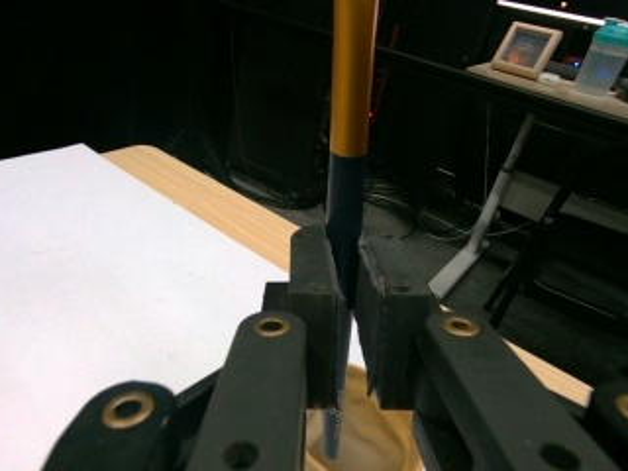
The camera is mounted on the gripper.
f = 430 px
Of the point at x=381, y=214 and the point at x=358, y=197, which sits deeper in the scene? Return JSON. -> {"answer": "point at x=381, y=214"}
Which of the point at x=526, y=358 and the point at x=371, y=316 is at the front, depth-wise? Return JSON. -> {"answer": "point at x=371, y=316"}
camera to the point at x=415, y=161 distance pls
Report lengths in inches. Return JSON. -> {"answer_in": 76.6}
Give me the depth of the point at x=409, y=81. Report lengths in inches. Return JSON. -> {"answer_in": 71.6}
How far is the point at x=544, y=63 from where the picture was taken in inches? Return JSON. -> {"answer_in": 41.1}
